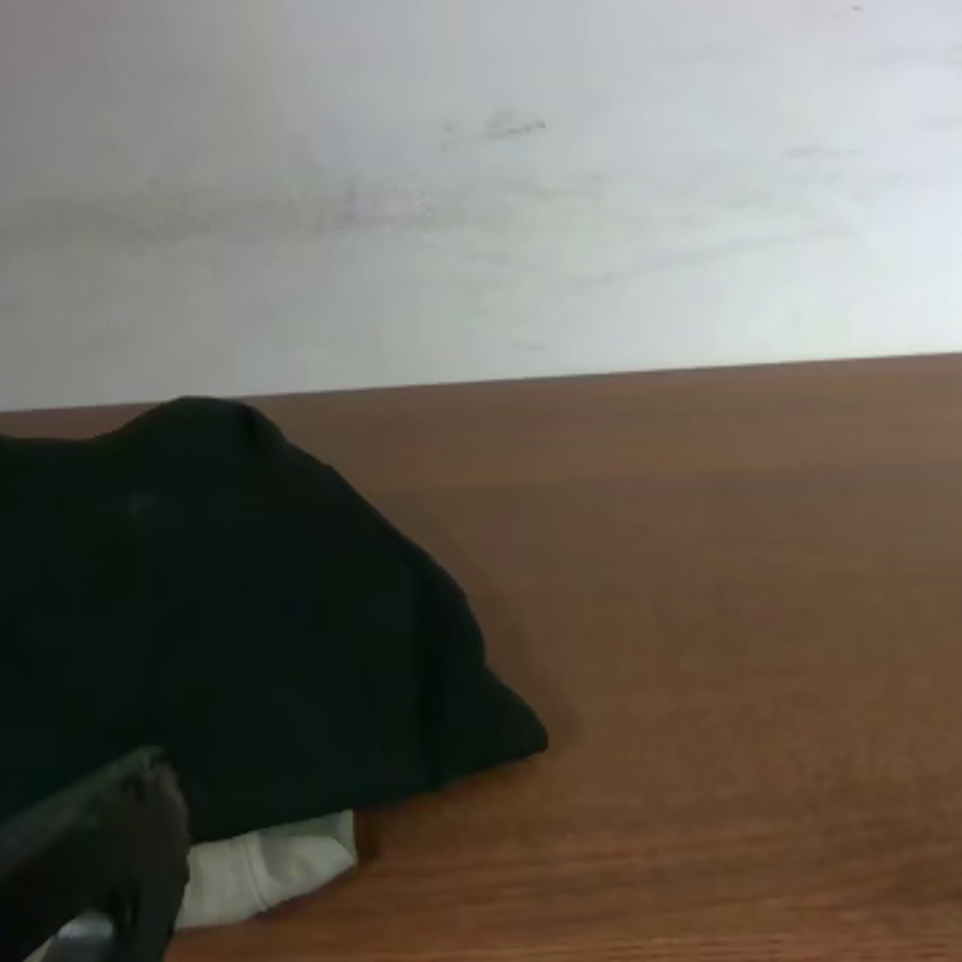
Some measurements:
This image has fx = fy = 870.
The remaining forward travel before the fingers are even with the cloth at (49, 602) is 6.5 inches.
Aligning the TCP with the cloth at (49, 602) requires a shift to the left.
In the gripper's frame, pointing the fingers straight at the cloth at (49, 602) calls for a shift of 7.3 inches left and 3.5 inches down.
